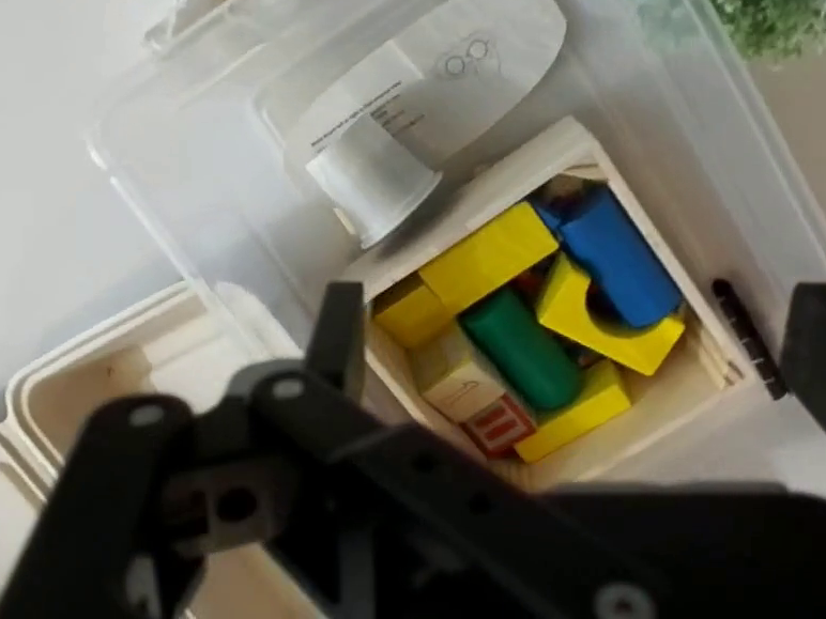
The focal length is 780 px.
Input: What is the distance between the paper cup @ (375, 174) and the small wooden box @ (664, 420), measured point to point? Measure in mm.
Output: 171mm.
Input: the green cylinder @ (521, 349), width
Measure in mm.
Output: 28mm.
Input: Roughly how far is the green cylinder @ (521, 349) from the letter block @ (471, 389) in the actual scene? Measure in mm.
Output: 31mm.
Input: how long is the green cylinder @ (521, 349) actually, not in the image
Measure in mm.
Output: 66mm.
